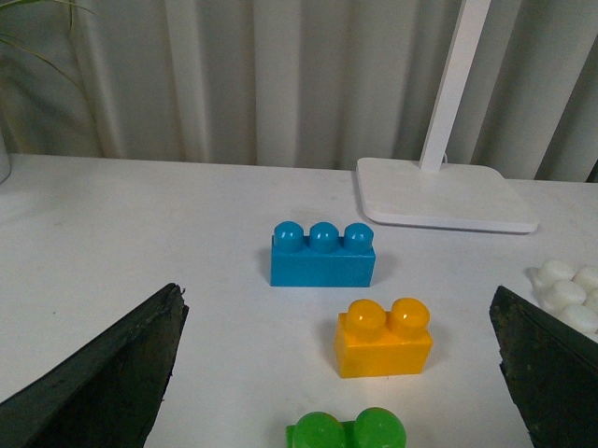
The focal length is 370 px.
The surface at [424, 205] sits 18.3 inches from the camera.
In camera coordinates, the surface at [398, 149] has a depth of 25.0 inches.
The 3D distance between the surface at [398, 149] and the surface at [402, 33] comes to 7.2 inches.
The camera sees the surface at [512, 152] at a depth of 24.5 inches.
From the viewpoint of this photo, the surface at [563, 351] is 2.9 inches away.
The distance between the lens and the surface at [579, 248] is 17.3 inches.
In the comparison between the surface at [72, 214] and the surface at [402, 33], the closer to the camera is the surface at [72, 214].
